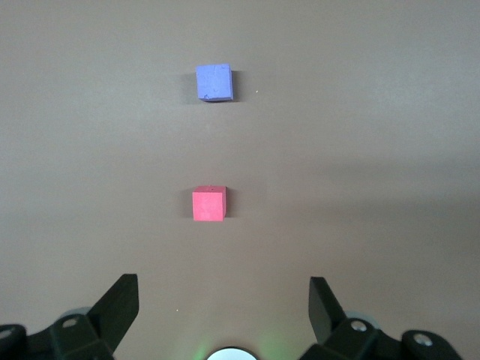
Tell me whether the purple-blue cube seen at (214, 82) is left or right of the end effector.
left
How far is the pinkish-red cube seen at (208, 204) from the end of the gripper fingers, in millimeters? Digits only.
418
What distance along the pointing axis separates the jaws from the purple-blue cube seen at (214, 82), in millimeters? Digits only.
389
